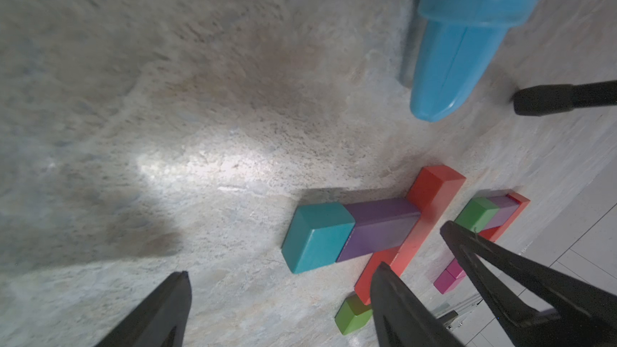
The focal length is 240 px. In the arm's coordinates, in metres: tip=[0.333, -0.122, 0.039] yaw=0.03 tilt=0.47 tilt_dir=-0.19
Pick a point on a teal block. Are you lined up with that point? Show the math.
Teal block: at (319, 235)
Spot straight below the gripper: (258, 228)
Gap right in the picture ≈ 0.024 m
Gap up in the picture ≈ -0.001 m
Picture right, in the arm's axes = (cos(yaw), sin(yaw)) = (cos(0.03), sin(0.03)) = (1.000, 0.030)
Picture up, in the arm's axes = (-sin(yaw), cos(yaw)) = (-0.030, 1.000)
Move = gap right * picture right + gap up * picture up = 0.024 * (1.000, 0.030) + (-0.001) * (-0.030, 1.000) = (0.024, 0.000) m
Goal = tip + move = (0.333, -0.122) + (0.024, 0.000) = (0.357, -0.122) m
Length of the move = sqrt(0.024^2 + 0.000^2) = 0.024 m
Lined up (within 0.02 m)? 0.024 >= 0.02, so no
